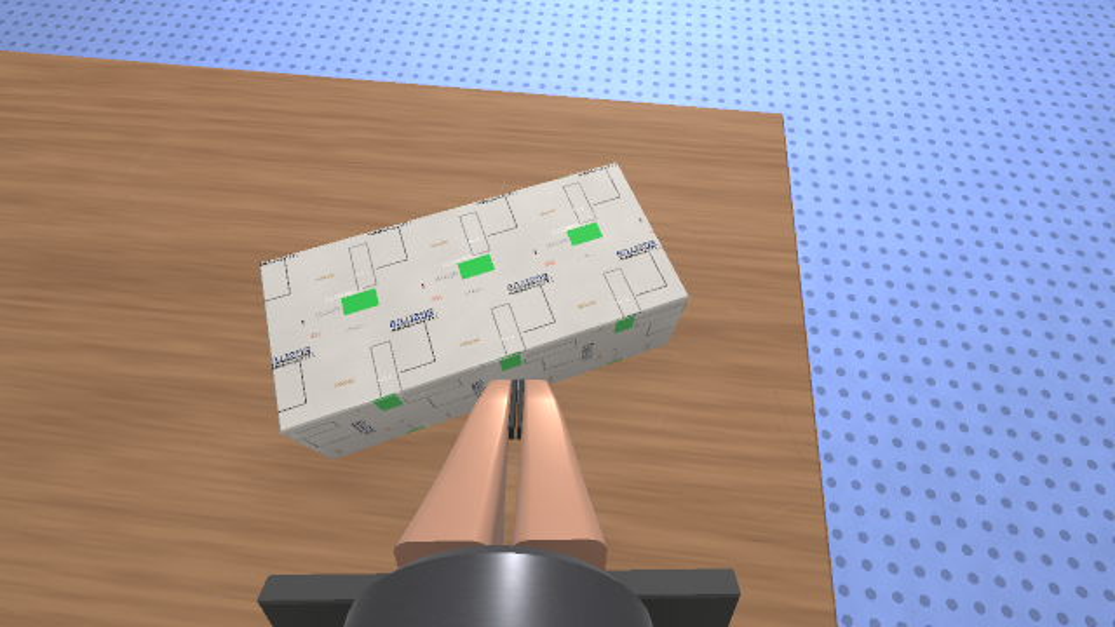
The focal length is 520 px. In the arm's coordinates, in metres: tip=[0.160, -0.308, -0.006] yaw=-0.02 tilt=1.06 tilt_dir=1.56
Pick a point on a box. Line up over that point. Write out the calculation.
Box: at (464, 309)
Where the gripper would land if it went straight down: (532, 447)
Error right in the image: about -0.028 m
Error up in the image: about 0.047 m
Image right, in the arm's axes = (cos(yaw), sin(yaw)) = (cos(-0.02), sin(-0.02)) = (1.000, -0.020)
Image up, in the arm's axes = (-sin(yaw), cos(yaw)) = (0.020, 1.000)
Move = error right * image right + error up * image up = -0.028 * (1.000, -0.020) + 0.047 * (0.020, 1.000) = (-0.027, 0.048) m
Target = tip + move = (0.160, -0.308) + (-0.027, 0.048) = (0.133, -0.260) m
Distance to move = sqrt((-0.027)^2 + 0.048^2) = 0.055 m
Lined up before the move (within 0.02 m)? 0.055 >= 0.02, so no
